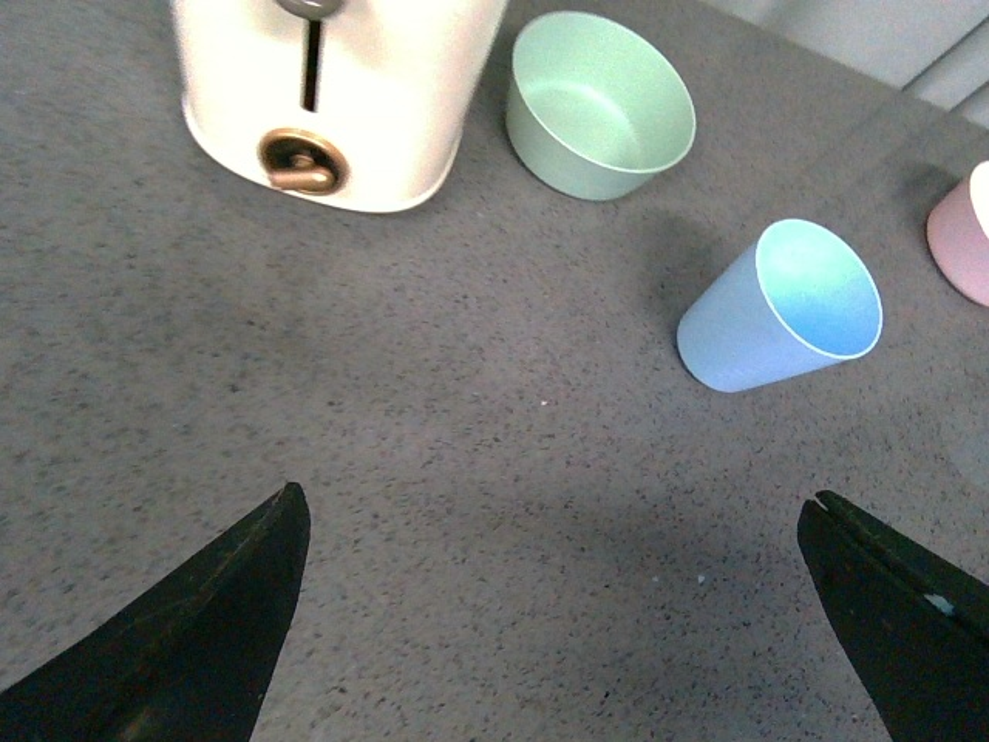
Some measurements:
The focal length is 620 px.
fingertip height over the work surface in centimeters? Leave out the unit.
18.1

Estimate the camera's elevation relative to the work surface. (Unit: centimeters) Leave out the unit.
27.4

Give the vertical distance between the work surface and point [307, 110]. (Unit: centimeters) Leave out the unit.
7.8

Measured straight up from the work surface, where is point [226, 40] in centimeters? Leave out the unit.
9.3

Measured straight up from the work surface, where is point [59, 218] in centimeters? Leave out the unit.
0.0

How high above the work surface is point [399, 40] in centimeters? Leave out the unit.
12.2

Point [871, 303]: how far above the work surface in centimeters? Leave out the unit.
7.9

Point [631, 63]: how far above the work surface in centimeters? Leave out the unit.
3.3

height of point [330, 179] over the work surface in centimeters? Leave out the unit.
4.7

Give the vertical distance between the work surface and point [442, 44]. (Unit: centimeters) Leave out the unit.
12.3

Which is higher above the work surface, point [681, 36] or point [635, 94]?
point [635, 94]

